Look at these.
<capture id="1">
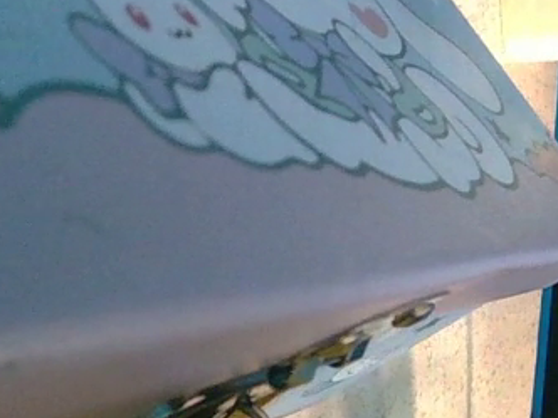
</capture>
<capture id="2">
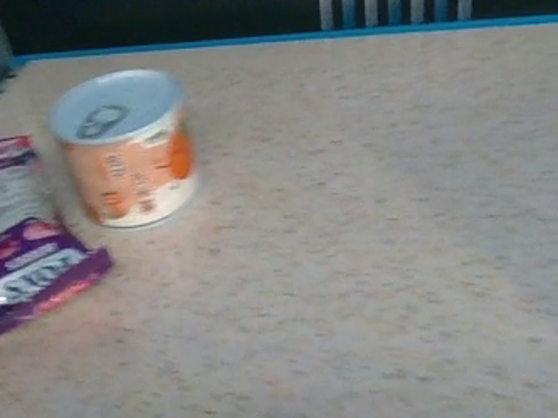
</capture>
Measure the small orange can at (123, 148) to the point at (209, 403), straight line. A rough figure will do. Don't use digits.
Fourteen centimetres

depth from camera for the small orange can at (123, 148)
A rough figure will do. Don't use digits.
Thirty-four centimetres

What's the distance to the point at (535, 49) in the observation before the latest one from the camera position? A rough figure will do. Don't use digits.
Forty-six centimetres

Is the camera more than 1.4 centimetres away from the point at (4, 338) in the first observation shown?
Yes

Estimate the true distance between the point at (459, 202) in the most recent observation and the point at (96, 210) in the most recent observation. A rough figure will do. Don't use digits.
Twenty centimetres

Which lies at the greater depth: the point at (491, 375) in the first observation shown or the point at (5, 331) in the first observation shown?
The point at (491, 375) in the first observation shown

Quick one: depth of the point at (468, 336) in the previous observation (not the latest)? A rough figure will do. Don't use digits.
Forty-four centimetres

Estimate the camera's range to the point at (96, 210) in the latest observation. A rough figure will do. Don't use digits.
Thirty-seven centimetres

